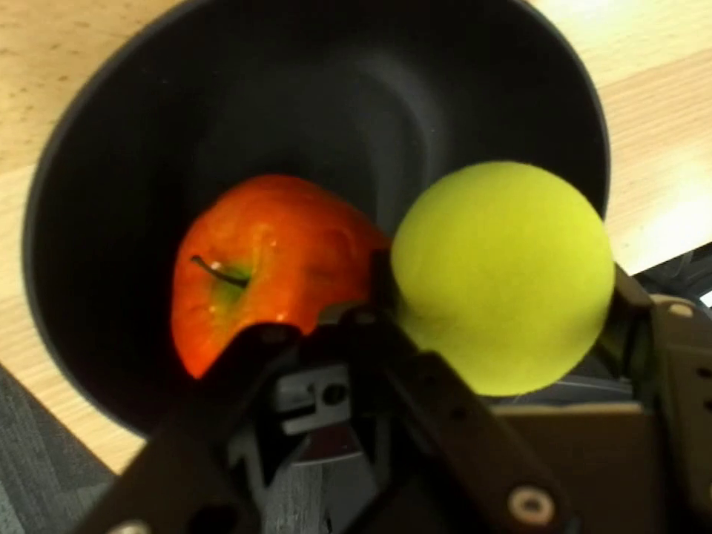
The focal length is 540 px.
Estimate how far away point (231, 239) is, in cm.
15.7
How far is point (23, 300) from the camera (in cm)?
19.2
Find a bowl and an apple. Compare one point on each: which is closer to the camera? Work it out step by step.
Bowl: pixel (358, 95), depth ≈ 18.8 cm
Apple: pixel (273, 260), depth ≈ 15.0 cm
Depths: 15.0 < 18.8
Closer: apple
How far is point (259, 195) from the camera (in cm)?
16.1
